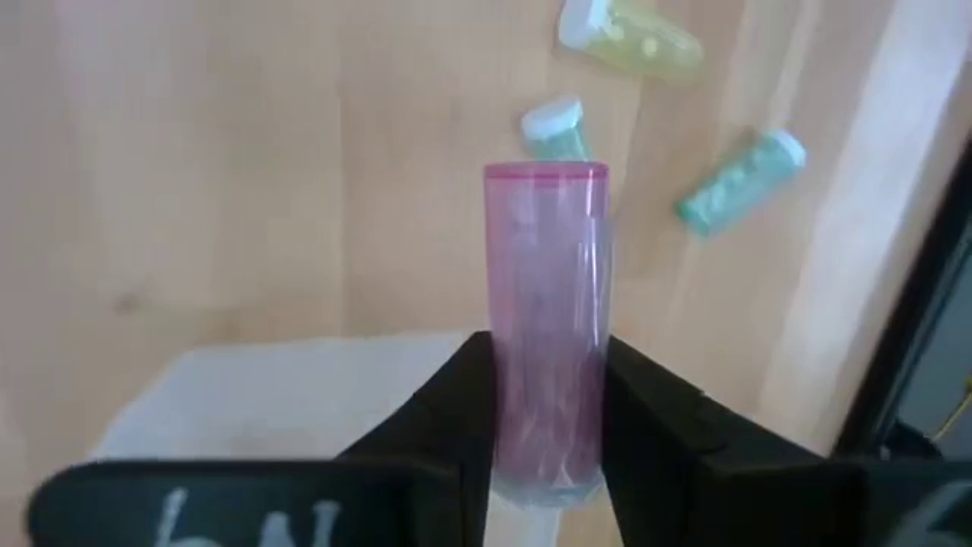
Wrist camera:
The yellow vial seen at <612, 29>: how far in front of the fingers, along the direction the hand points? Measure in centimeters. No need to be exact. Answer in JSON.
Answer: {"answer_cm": 12}
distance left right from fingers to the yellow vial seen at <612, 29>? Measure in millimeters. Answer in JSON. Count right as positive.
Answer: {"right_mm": 42}
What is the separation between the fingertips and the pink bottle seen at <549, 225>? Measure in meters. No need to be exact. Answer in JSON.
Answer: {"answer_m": 0.04}
